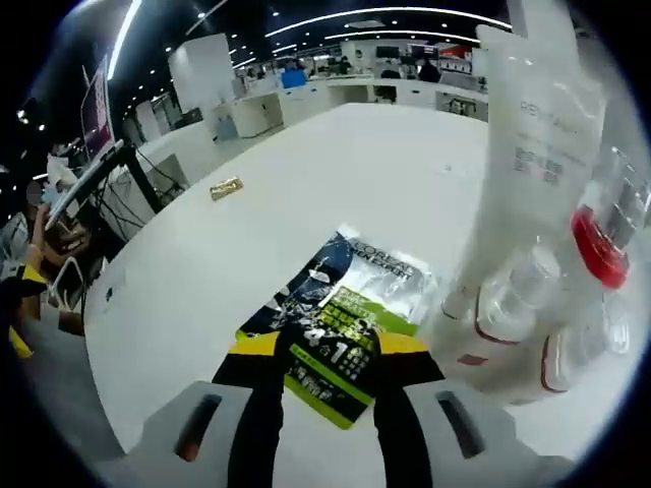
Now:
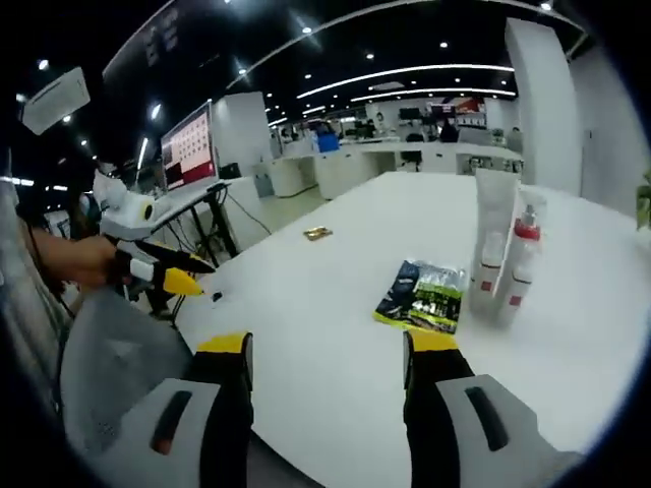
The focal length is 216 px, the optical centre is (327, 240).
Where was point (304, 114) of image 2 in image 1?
[274, 53]
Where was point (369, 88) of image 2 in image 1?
[345, 26]
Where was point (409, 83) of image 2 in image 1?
[389, 23]
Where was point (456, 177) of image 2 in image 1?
[433, 112]
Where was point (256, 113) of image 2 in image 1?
[220, 55]
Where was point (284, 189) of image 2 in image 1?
[247, 129]
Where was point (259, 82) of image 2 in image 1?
[221, 25]
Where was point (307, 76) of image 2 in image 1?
[275, 14]
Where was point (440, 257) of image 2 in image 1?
[395, 234]
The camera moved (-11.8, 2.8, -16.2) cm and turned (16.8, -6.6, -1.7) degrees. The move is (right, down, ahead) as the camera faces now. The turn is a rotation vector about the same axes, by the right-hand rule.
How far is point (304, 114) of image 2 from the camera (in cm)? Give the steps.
In image 1: (274, 53)
Lens distortion: too large to triangulate
Depth by eye ≈ 543.4 cm
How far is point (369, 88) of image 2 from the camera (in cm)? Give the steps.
In image 1: (345, 26)
Lens distortion: too large to triangulate
Depth by eye ≈ 502.2 cm
